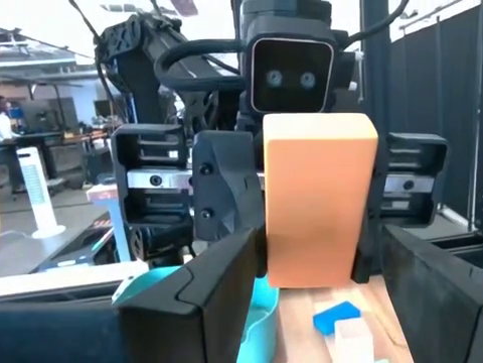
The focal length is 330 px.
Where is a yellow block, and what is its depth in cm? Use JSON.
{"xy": [321, 145], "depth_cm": 8.5}
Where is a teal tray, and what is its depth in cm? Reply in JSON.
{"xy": [256, 346], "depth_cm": 35.2}
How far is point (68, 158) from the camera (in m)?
4.769
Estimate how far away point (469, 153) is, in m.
2.808
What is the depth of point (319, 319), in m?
0.445
